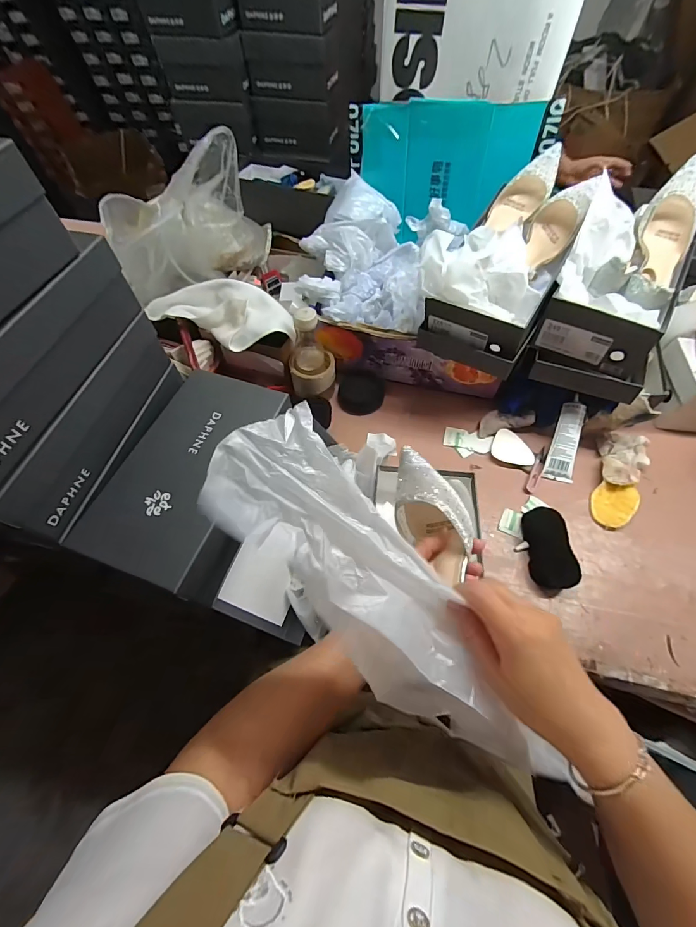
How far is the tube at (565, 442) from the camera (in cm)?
67.1
